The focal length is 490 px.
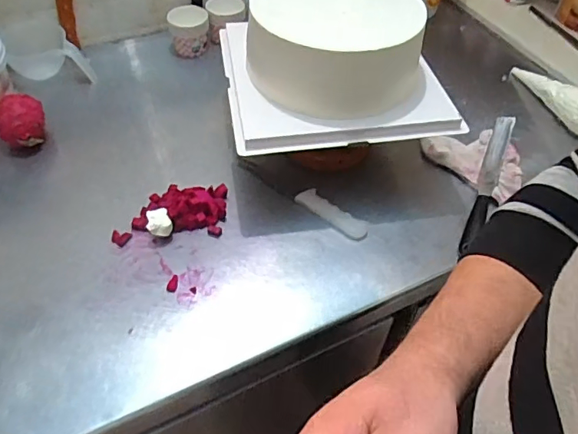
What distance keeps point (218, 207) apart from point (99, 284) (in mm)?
193

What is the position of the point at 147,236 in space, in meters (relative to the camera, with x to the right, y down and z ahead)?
(-0.202, 0.025, 0.713)

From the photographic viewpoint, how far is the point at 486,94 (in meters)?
0.998

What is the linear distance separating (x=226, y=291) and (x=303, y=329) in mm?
113

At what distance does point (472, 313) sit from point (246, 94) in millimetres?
491

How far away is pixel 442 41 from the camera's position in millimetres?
1171

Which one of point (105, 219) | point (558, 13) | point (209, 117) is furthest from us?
point (558, 13)

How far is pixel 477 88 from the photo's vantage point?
3.326ft

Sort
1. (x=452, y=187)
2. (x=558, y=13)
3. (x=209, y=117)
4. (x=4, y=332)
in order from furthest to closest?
(x=558, y=13), (x=209, y=117), (x=452, y=187), (x=4, y=332)

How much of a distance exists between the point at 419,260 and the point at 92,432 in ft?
1.548

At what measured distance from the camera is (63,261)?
70.0cm

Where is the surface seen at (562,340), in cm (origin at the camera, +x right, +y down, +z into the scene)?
(12.8, 5.6, 23.8)

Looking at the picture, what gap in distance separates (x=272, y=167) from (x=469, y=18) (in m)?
0.767

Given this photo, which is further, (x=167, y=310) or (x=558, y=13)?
(x=558, y=13)

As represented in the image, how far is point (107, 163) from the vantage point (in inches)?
32.47

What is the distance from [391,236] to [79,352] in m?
0.457

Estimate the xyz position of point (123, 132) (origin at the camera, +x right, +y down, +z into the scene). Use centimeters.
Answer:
(-29.9, -15.6, 88.3)

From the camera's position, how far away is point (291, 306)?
2.225ft

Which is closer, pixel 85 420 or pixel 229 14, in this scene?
pixel 85 420

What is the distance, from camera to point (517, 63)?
1.080m

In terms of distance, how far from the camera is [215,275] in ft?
2.249

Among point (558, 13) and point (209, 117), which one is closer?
point (209, 117)

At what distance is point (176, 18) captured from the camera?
3.201 feet
